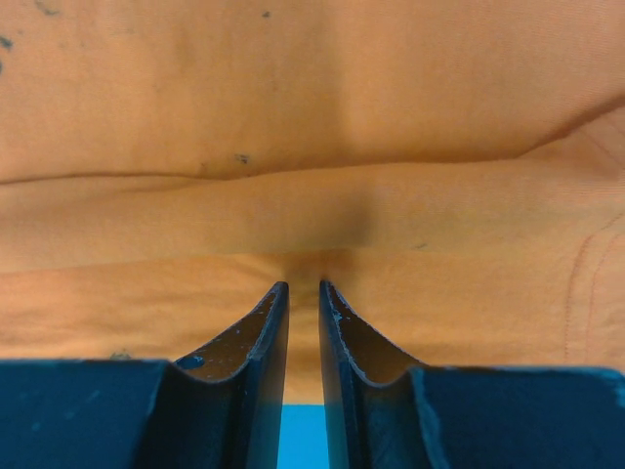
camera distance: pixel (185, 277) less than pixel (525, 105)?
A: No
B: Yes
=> A
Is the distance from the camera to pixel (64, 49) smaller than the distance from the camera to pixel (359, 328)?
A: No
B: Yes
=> A
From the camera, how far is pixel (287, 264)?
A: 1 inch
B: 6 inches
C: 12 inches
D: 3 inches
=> B
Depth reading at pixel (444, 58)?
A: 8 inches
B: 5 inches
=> B
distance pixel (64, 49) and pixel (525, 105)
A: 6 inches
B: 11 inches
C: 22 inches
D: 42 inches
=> A
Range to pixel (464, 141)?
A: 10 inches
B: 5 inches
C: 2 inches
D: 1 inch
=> B
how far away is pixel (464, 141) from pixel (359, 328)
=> 3 inches
